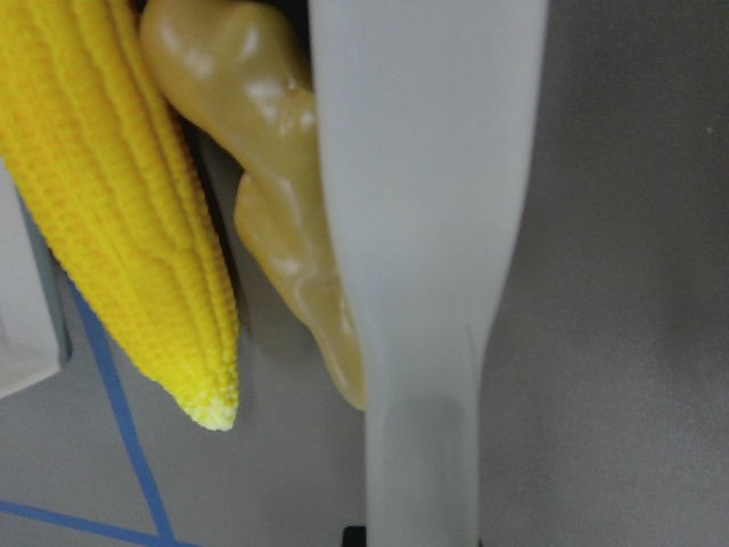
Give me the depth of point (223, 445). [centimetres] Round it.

It's roughly 23 centimetres from the lens.

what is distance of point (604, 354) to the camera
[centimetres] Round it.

The depth is 16 centimetres.

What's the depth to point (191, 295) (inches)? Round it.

Depth: 6 inches.

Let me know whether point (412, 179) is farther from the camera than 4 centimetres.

yes

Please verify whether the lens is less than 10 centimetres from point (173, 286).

no

